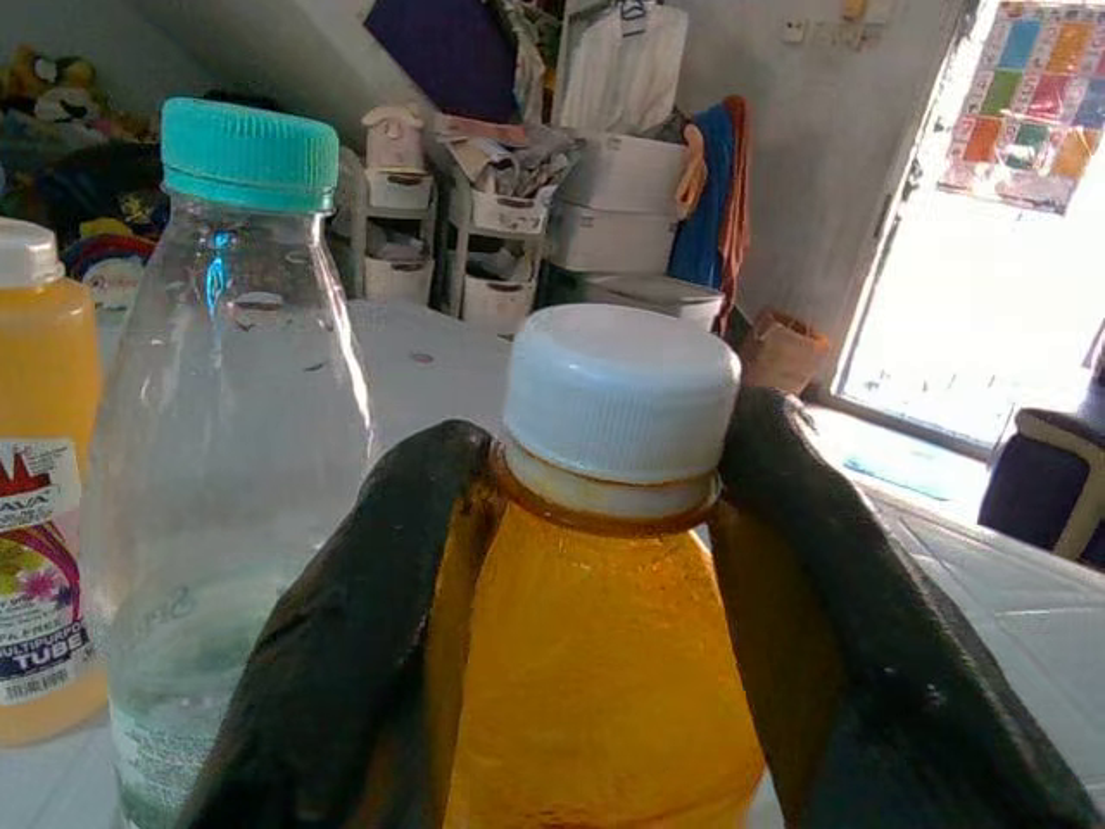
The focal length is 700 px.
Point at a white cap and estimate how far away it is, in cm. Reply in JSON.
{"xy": [618, 392], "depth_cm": 7.5}
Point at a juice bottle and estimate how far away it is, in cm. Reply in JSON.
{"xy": [52, 683], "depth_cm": 23.6}
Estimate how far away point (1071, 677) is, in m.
0.376
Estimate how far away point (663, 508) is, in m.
0.082
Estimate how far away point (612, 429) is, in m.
0.076
